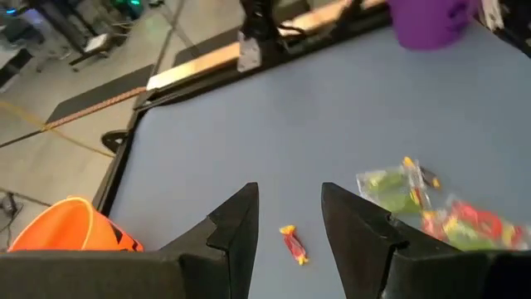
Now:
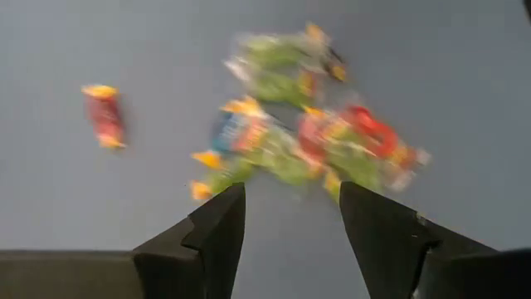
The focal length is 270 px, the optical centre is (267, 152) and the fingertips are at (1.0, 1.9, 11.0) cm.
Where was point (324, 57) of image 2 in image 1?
[421, 175]
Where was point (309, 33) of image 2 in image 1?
[406, 163]
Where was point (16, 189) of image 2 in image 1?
out of view
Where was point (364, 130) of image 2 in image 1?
[473, 220]
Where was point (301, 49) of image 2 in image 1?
[403, 174]
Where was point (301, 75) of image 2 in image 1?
[410, 191]
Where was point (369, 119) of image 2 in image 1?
[473, 210]
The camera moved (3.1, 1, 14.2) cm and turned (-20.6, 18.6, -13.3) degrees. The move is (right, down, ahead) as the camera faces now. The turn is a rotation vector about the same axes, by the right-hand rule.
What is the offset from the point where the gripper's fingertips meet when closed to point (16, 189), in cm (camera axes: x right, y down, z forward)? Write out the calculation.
In image 1: out of view, so can't triangulate
Depth by eye ≈ 18.7 cm
Right of the camera ≈ -17.7 cm
Down from the camera ≈ 2.7 cm
Offset = (right, down, depth) - fingertips = (-17.7, 2.7, 18.7) - (1.0, 1.9, 11.0) = (-18.7, 0.8, 7.7) cm
Is that point where the fingertips would close? no
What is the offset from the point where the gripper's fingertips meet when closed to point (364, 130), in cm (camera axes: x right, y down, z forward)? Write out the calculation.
In image 1: (473, 220)
Lens distortion: small, but the parallax is too slight for a reliable depth
Depth by eye ≈ 19.6 cm
Right of the camera = (x - centre x) * depth / focal length = (364 - 267) * 19.6 / 270 = 7.0 cm
Down from the camera = (y - centre y) * depth / focal length = (130 - 152) * 19.6 / 270 = -1.6 cm
Offset = (right, down, depth) - fingertips = (7.0, -1.6, 19.6) - (1.0, 1.9, 11.0) = (6.0, -3.5, 8.6) cm
Is that point where the fingertips would close? no
